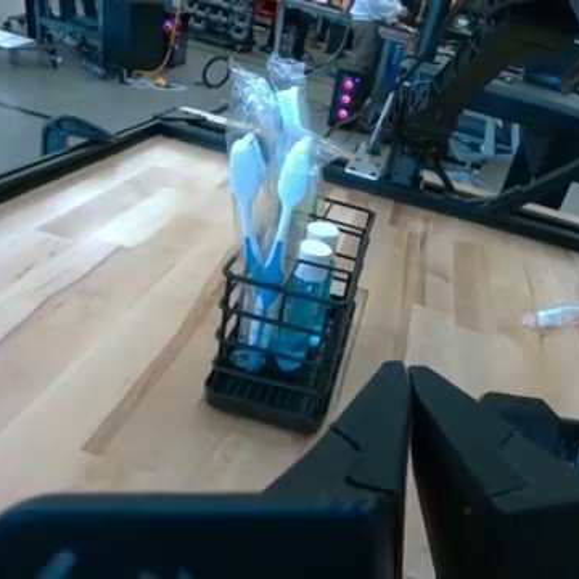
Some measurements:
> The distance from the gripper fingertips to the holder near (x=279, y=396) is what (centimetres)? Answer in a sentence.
Measured at the fingertips, my distance to the holder near (x=279, y=396) is 23.8 centimetres.
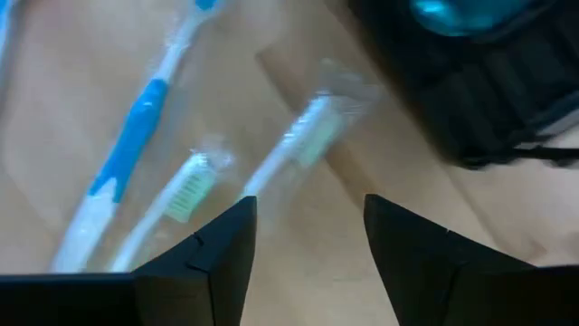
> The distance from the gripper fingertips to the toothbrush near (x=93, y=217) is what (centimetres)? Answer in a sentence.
Measured at the fingertips, my distance to the toothbrush near (x=93, y=217) is 10.9 centimetres.
